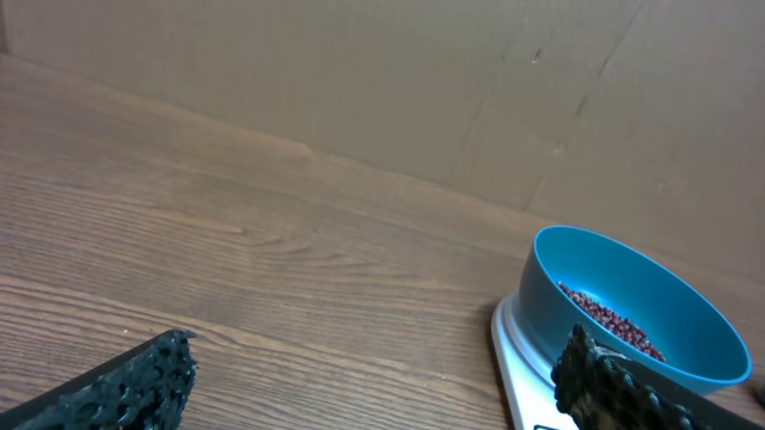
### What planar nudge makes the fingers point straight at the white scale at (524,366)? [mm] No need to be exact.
right by 114mm; down by 175mm

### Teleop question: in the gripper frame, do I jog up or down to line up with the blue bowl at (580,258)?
down

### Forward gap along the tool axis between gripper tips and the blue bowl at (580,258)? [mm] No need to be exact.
257mm

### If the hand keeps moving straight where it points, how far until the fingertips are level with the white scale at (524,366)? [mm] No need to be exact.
157mm

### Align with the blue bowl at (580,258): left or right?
right

